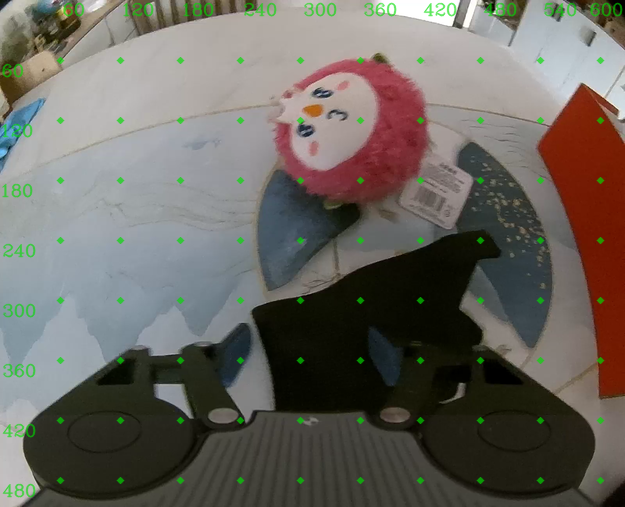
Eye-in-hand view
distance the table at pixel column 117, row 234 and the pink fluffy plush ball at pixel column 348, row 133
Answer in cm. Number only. 18.4
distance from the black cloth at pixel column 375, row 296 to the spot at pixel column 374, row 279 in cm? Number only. 1.1
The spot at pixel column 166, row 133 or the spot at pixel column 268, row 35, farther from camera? spot at pixel column 268, row 35
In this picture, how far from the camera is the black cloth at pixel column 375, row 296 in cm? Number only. 16.9
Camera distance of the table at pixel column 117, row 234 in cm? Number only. 19.4
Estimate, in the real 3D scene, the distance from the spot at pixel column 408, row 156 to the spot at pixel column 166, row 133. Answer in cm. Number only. 21.8
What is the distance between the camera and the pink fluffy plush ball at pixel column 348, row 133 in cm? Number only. 14.9
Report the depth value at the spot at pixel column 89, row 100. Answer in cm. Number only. 27.3
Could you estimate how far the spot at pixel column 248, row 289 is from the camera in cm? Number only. 18.0
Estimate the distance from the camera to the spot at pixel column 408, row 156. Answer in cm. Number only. 15.7
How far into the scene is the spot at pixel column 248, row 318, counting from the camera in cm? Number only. 17.3
